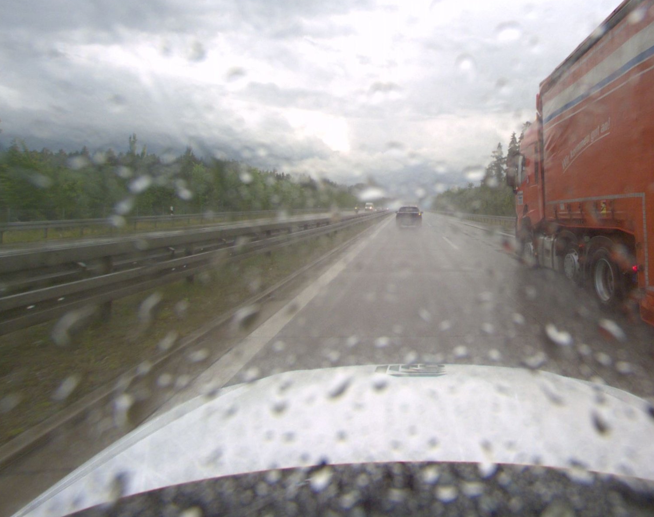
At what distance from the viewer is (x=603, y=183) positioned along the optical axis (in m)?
5.26

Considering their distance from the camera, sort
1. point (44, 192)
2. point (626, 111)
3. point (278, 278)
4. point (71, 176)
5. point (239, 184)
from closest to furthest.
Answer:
point (626, 111)
point (278, 278)
point (44, 192)
point (71, 176)
point (239, 184)

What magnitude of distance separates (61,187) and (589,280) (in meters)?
28.0

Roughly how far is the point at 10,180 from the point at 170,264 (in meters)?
21.8

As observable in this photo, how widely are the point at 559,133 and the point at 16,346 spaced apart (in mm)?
7937

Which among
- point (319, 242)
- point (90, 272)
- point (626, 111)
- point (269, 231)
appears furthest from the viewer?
point (319, 242)

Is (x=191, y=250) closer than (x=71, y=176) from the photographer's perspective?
Yes

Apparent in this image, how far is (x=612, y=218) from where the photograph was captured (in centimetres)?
504

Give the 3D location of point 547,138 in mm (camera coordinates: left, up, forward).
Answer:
(-4357, 2321, 7557)

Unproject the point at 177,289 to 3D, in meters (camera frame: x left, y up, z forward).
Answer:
(2.35, -0.43, 7.71)

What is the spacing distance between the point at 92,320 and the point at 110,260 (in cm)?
74

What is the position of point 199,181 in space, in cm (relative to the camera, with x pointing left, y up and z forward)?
(1133, 737, 4179)

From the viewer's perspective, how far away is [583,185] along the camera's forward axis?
236 inches

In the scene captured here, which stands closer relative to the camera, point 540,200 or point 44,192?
point 540,200

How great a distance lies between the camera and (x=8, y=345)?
16.0 ft

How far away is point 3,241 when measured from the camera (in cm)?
2048

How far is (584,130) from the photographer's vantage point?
18.9ft

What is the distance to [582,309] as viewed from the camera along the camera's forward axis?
5685 millimetres

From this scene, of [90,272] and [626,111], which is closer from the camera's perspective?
[626,111]

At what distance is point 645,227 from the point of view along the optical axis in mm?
4488

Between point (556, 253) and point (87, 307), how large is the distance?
721 cm

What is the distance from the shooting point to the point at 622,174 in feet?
15.6

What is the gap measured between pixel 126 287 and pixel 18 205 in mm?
22382
